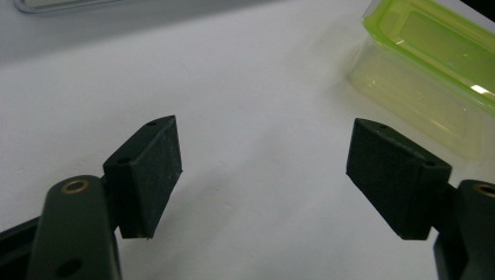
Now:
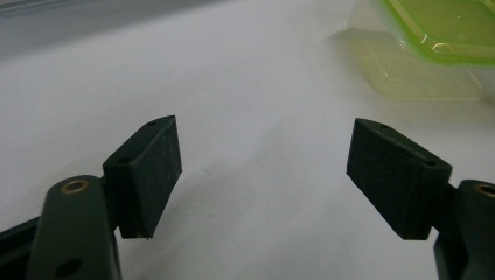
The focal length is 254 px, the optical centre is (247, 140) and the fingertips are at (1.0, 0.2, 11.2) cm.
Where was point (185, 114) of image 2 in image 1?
[186, 117]
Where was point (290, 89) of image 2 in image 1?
[292, 98]
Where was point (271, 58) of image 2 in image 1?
[275, 70]
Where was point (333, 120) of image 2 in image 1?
[333, 127]
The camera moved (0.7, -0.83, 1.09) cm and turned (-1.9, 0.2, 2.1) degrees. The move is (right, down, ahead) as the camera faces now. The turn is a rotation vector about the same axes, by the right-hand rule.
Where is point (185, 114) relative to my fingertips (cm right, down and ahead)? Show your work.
Same point in image 1: (186, 117)
Lens distortion: small
Without the rotation = (186, 117) rotated by (1.9, -0.2, -2.1) degrees = (184, 111)
Parallax in y = 111 - 114 = -3 px, too small to triangulate
Estimated depth ≈ 14.7 cm
Right of the camera = (x - centre x) × depth / focal length = (185 - 247) × 14.7 / 254 = -3.6 cm
Down from the camera = (y - centre y) × depth / focal length = (114 - 140) × 14.7 / 254 = -1.5 cm
Offset = (right, down, depth) - fingertips = (-3.6, -1.5, 14.7) - (1.0, 0.2, 11.2) = (-4.6, -1.7, 3.5) cm
Would the fingertips close on that exact spot? no
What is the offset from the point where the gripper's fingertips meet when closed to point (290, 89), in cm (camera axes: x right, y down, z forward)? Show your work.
Same point in image 1: (292, 98)
Lens distortion: small
Without the rotation = (292, 98) rotated by (1.9, -0.2, -2.1) degrees = (290, 88)
Parallax in y = 88 - 89 = -1 px, too small to triangulate
Estimated depth ≈ 17.9 cm
Right of the camera = (x - centre x) × depth / focal length = (290 - 247) × 17.9 / 254 = 3.0 cm
Down from the camera = (y - centre y) × depth / focal length = (89 - 140) × 17.9 / 254 = -3.6 cm
Offset = (right, down, depth) - fingertips = (3.0, -3.6, 17.9) - (1.0, 0.2, 11.2) = (2.0, -3.8, 6.7) cm
Would the fingertips close on that exact spot? no
